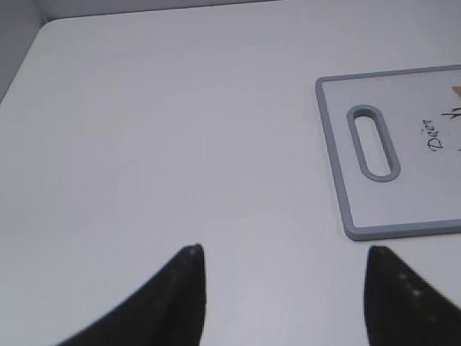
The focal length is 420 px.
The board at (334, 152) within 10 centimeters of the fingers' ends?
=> no
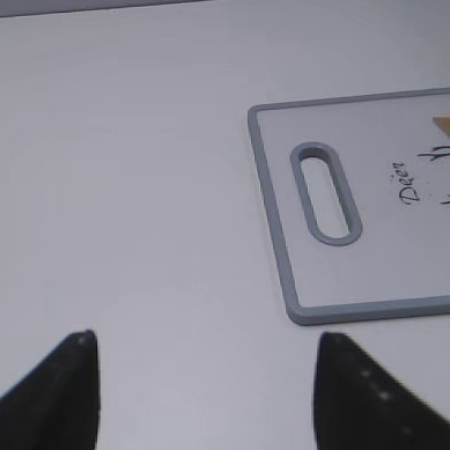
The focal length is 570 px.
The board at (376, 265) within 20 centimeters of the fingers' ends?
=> no
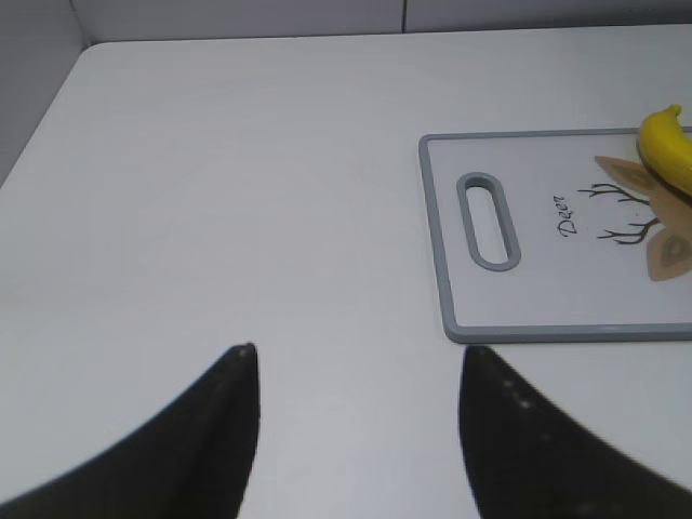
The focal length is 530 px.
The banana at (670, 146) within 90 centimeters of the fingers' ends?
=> yes
